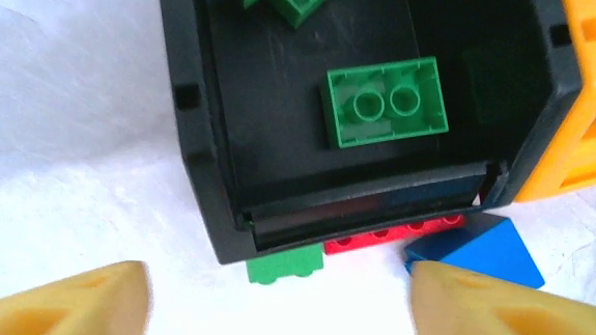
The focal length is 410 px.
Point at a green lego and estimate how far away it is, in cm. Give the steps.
Position in the image: (299, 262)
Opposite edges: (247, 274), (322, 257)
Apparent size = sqrt((322 - 247)**2 + (274 - 257)**2) = 77 px
Actual size ~ 3.1 cm
Depth = focal length * actual size / apparent size = 410 * 3.1 / 77 = 16.5 cm
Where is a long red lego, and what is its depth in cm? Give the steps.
Position in the image: (425, 227)
Opposite edges: (323, 249), (464, 219)
Apparent size = sqrt((464 - 323)**2 + (249 - 219)**2) = 144 px
Actual size ~ 6.4 cm
Depth = focal length * actual size / apparent size = 410 * 6.4 / 144 = 18.2 cm
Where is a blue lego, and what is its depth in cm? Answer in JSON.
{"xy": [490, 248], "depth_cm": 16.6}
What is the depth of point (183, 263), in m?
0.184
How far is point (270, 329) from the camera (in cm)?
18.6
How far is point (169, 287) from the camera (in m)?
0.183
